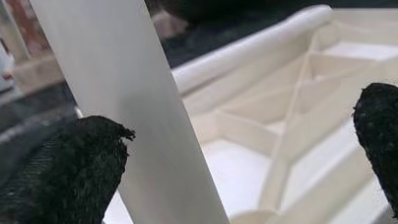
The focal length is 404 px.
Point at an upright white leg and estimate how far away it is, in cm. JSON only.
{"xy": [111, 79], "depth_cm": 11.7}
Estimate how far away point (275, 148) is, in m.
0.341
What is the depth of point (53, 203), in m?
0.067
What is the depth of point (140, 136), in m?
0.119
